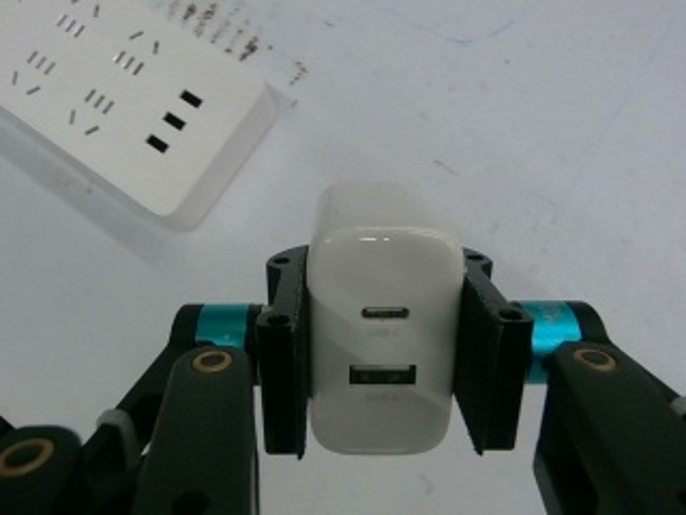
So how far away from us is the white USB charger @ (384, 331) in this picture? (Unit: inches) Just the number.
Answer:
3.6
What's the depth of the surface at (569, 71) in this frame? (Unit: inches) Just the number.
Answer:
9.9
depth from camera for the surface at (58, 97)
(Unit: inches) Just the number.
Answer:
9.2
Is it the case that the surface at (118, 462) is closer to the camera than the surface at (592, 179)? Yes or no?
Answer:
Yes.
